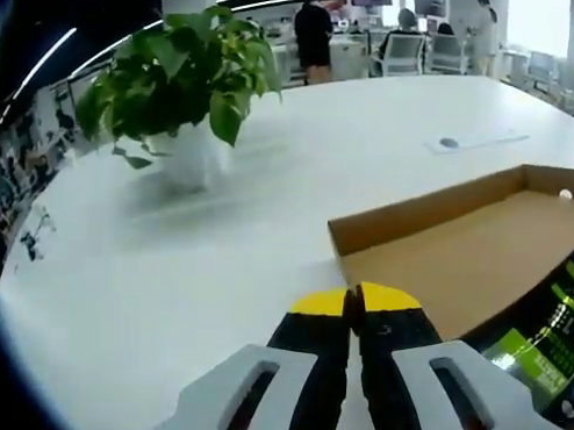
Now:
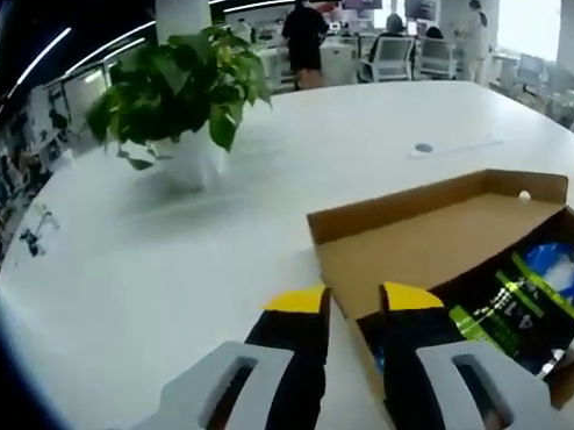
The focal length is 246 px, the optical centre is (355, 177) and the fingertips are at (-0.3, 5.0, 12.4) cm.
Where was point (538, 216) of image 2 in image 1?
out of view
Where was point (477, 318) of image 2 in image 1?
[534, 340]
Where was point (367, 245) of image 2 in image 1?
[402, 257]
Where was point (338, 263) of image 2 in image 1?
[367, 274]
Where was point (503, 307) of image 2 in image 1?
[561, 325]
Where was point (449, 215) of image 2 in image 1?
[488, 217]
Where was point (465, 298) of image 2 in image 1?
[521, 318]
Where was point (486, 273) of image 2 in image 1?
[544, 288]
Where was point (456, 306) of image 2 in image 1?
[511, 329]
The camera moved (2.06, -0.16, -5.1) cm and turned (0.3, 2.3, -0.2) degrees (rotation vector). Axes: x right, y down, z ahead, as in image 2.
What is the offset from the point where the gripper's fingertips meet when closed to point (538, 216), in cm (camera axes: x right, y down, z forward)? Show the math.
Same point in image 1: out of view, so can't triangulate
Estimated depth ≈ 22.6 cm
Right of the camera ≈ 21.3 cm
Down from the camera ≈ 4.6 cm
Offset = (right, down, depth) - fingertips = (21.3, 4.6, 22.6) - (-0.3, 5.0, 12.4) = (21.6, -0.4, 10.2) cm
Between the fingers? no
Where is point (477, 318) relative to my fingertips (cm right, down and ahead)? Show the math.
Same point in image 1: (534, 340)
Lens distortion: too large to triangulate
Estimated depth ≈ 17.0 cm
Right of the camera ≈ 10.7 cm
Down from the camera ≈ 12.4 cm
Offset = (right, down, depth) - fingertips = (10.7, 12.4, 17.0) - (-0.3, 5.0, 12.4) = (11.0, 7.4, 4.6) cm
Between the fingers? no
